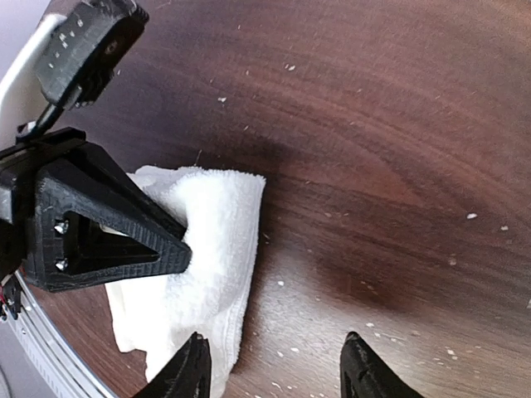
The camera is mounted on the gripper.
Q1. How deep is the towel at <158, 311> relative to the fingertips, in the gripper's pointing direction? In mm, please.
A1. Looks like 38 mm.

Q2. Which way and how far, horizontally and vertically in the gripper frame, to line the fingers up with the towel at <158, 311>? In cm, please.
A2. You'd move 6.3 cm to the left and 2.5 cm down.

